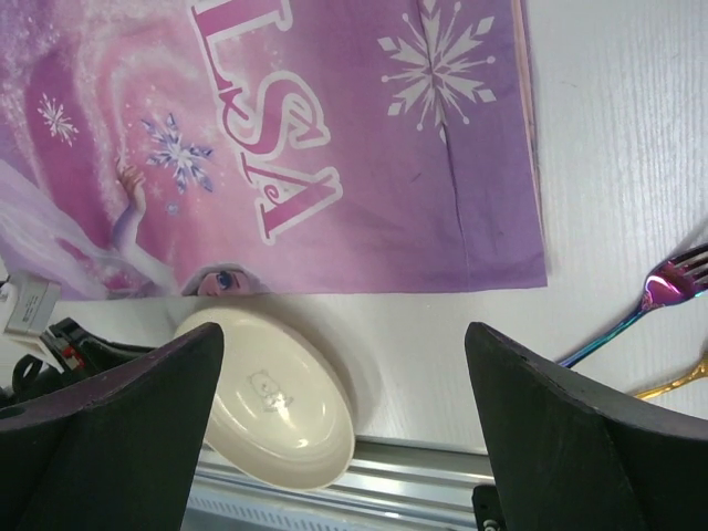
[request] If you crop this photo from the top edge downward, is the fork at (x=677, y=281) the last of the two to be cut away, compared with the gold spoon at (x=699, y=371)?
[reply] No
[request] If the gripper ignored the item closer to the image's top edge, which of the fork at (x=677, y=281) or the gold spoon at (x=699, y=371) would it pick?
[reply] The gold spoon
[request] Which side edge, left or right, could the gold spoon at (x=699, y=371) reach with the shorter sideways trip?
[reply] Right
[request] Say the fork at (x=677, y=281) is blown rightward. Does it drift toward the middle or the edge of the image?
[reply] The edge
